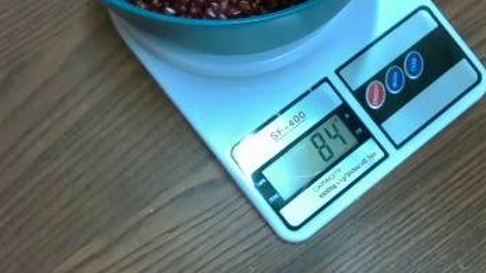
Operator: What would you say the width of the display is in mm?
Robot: The real-world width of the display is close to 20 mm.
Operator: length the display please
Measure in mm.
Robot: At full length, the display measures close to 51 mm.
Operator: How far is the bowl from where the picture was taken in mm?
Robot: The bowl has a depth from the camera of 187 mm.
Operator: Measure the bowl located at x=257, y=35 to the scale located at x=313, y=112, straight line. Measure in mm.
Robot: The scale located at x=313, y=112 lies at a distance from the bowl located at x=257, y=35 of about 69 mm.
